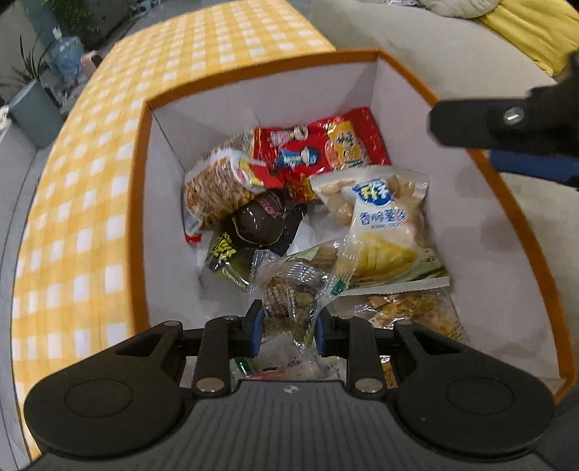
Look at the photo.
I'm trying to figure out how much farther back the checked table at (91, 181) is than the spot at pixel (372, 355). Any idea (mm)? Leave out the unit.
217

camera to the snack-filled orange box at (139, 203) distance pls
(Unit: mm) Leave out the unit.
139

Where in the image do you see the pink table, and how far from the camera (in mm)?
not found

